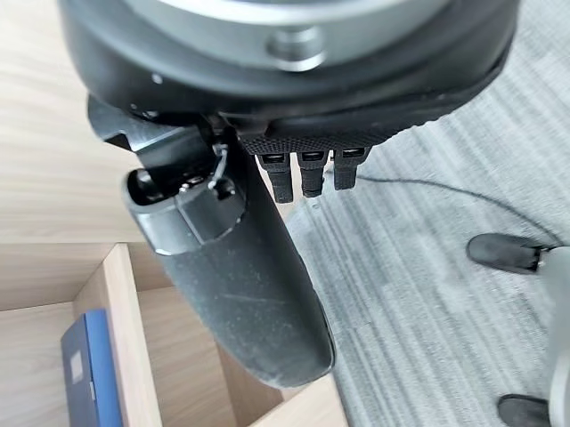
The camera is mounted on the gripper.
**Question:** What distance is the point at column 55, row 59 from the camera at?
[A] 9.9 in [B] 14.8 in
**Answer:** [A]

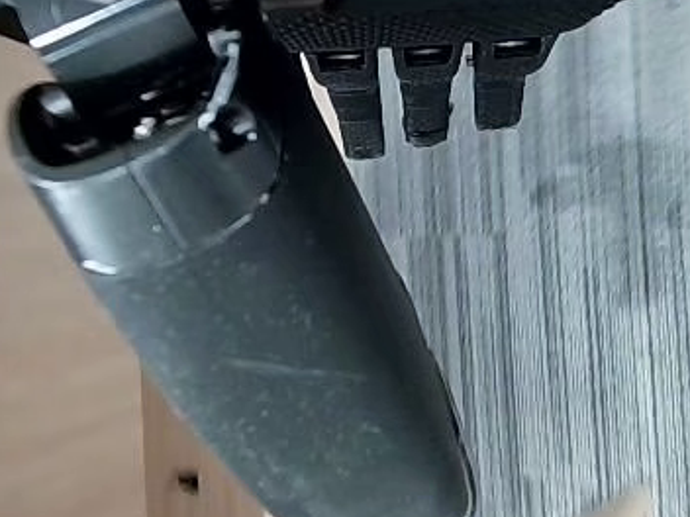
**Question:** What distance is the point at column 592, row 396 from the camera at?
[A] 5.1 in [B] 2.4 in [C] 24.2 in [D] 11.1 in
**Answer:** [C]

